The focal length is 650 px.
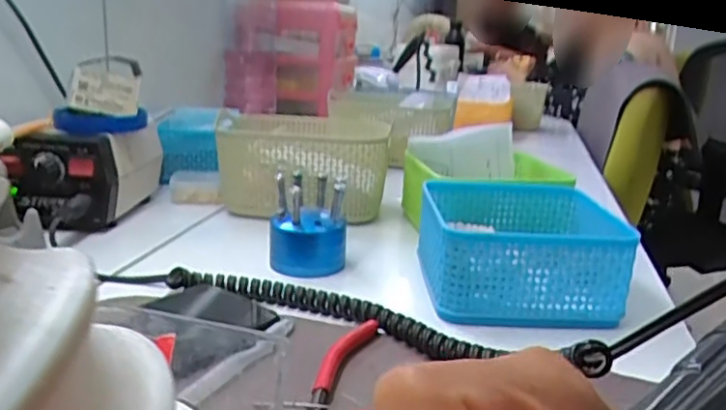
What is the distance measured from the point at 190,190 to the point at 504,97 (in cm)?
69.3

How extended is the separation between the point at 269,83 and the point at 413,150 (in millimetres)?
480

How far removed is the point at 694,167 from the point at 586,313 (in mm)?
1531

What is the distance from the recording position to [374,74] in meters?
1.39

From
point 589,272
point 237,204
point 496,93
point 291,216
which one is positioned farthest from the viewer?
point 496,93

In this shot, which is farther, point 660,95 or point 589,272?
point 660,95

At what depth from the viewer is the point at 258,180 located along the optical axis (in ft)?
1.98

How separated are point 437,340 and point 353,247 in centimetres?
18.0

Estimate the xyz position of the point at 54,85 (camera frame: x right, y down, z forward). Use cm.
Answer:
(-31.0, -12.0, 64.8)

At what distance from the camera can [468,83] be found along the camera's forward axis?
1093 mm

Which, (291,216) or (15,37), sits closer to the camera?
(291,216)

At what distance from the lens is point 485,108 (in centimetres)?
114.1

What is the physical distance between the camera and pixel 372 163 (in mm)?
586

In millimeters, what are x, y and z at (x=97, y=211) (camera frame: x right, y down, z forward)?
(-223, 5, 541)

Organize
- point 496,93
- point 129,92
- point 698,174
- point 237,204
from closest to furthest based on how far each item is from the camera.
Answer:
point 129,92
point 237,204
point 496,93
point 698,174

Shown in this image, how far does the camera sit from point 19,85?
2.076ft

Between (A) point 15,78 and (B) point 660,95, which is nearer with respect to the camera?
(A) point 15,78

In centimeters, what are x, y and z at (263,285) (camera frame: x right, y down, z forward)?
(-6.7, 5.4, 43.2)

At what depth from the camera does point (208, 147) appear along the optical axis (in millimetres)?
691

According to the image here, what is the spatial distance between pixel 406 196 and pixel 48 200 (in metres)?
0.32

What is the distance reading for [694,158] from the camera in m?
1.68

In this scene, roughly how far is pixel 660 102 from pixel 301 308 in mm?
717

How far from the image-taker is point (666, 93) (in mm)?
937
